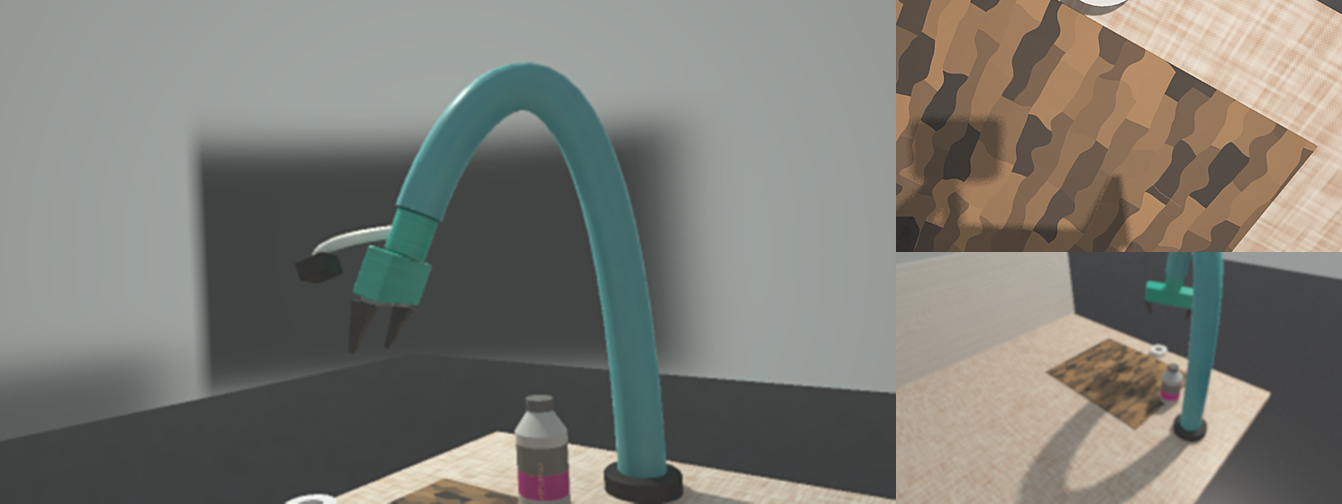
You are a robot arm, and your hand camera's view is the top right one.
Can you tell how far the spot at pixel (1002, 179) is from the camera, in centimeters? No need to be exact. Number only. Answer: 30
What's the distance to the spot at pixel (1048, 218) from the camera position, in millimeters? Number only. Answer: 309
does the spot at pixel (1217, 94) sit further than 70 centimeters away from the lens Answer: Nope
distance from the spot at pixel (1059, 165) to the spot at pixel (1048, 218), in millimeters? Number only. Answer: 46
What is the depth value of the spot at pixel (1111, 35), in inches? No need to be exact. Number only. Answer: 10
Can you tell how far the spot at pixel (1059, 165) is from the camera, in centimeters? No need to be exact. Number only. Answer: 29
